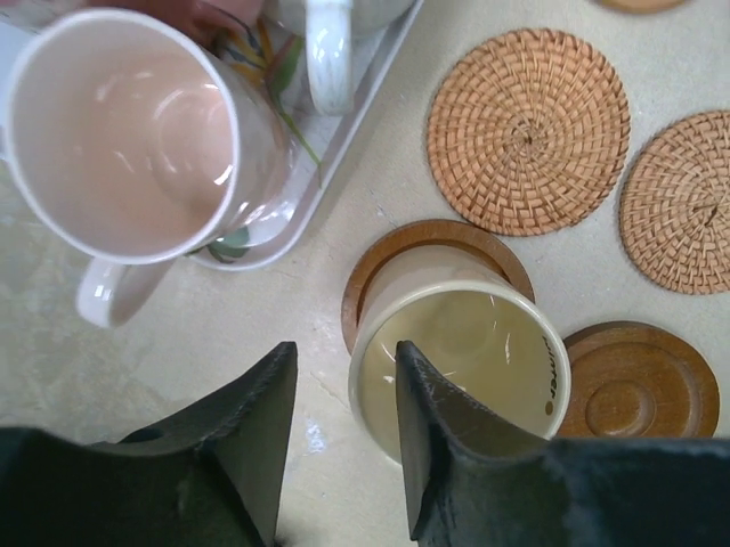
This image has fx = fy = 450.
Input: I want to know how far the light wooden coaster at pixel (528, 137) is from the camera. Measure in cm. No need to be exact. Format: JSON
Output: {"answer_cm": 24}
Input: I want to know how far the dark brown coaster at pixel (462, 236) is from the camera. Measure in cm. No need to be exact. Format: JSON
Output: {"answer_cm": 24}
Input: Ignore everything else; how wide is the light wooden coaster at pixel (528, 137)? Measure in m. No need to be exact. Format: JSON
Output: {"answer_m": 0.11}
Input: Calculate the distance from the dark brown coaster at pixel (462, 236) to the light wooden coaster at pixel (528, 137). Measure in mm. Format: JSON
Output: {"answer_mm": 64}
